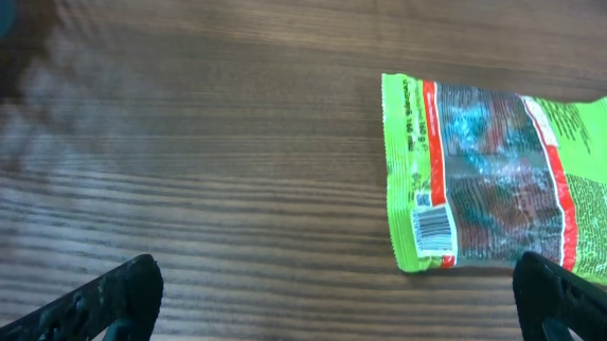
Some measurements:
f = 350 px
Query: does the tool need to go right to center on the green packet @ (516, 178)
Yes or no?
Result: Yes.
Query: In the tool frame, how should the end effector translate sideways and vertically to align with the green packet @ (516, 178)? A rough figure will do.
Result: Right 11 centimetres / down 4 centimetres.
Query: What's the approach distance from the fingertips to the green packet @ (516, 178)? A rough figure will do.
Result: 11 centimetres.
